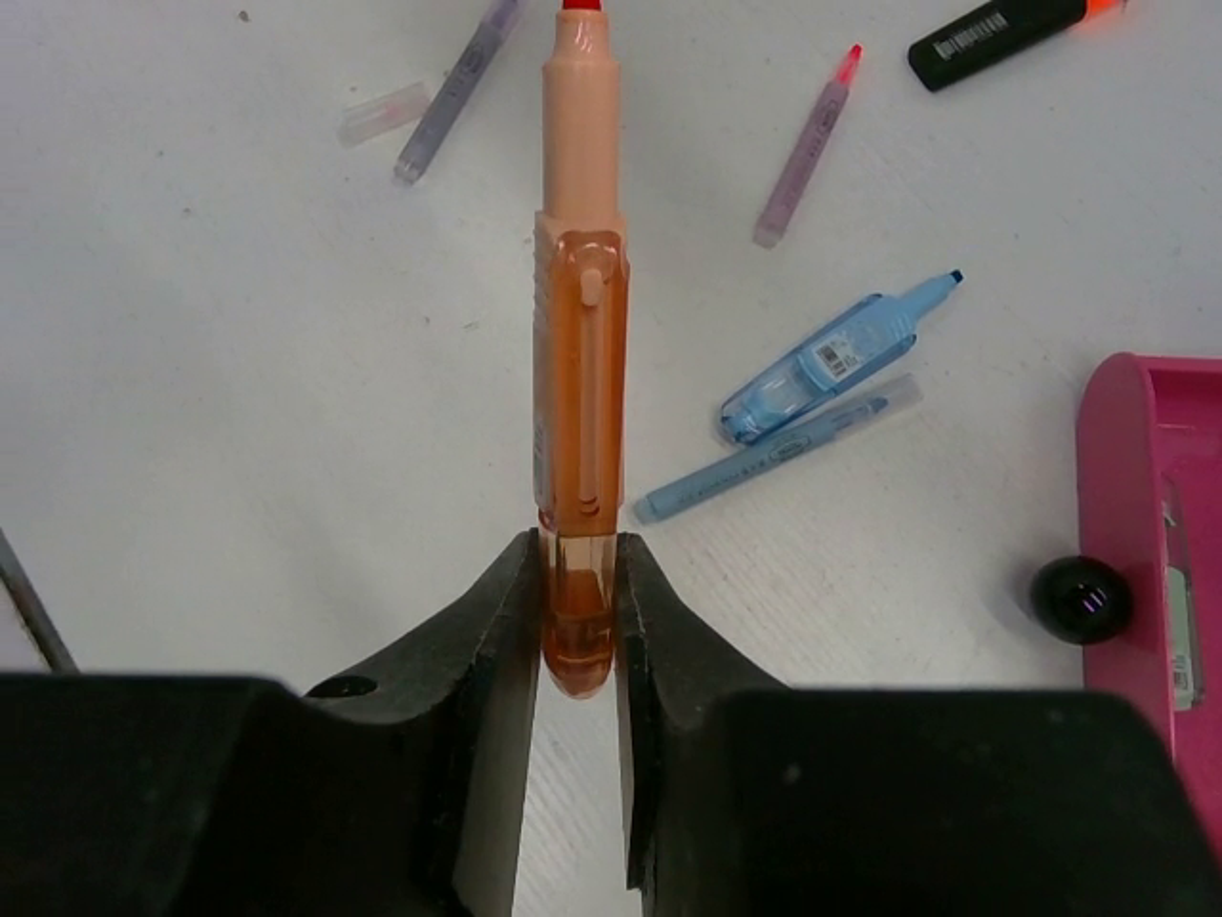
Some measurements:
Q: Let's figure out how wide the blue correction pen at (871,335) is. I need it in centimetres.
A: 2.5 cm.
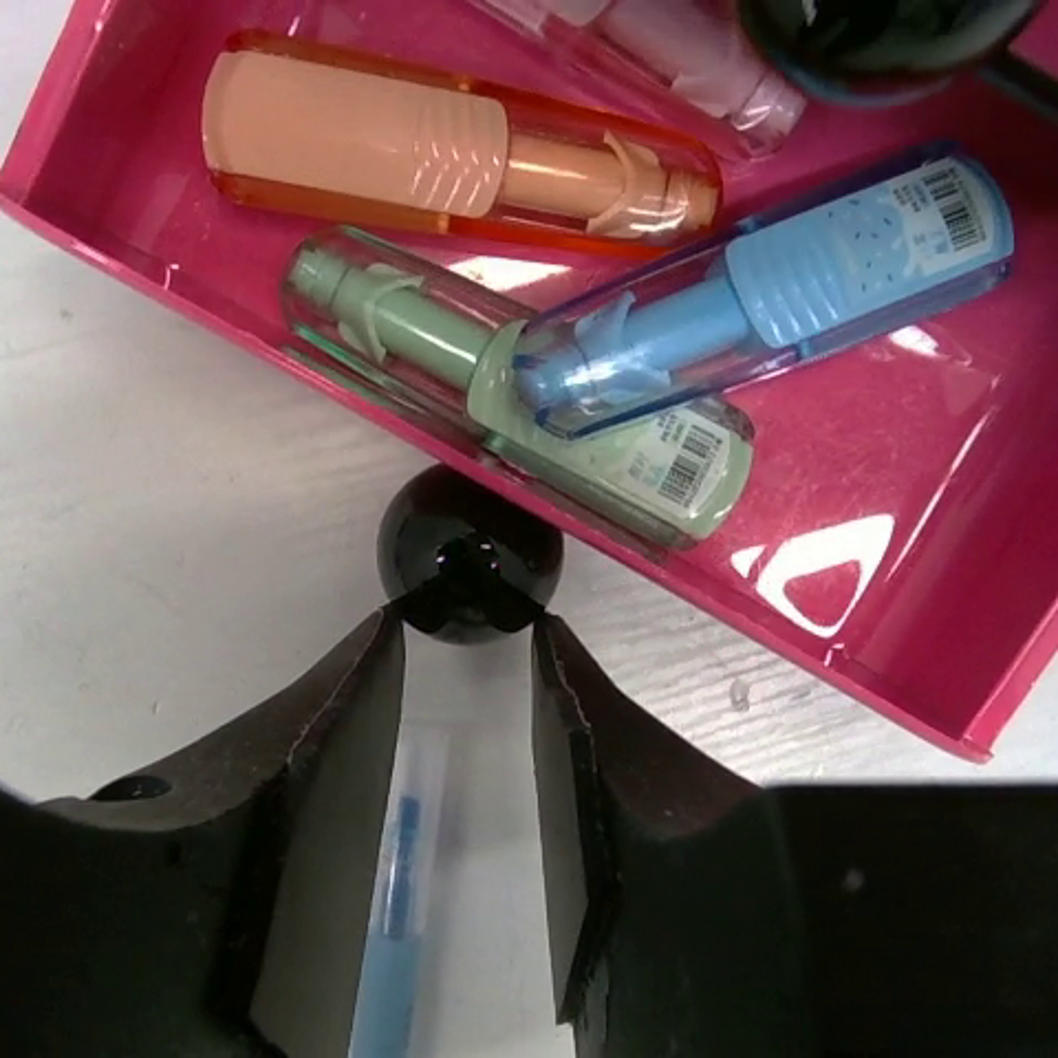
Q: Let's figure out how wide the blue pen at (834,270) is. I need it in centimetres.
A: 2.2 cm.
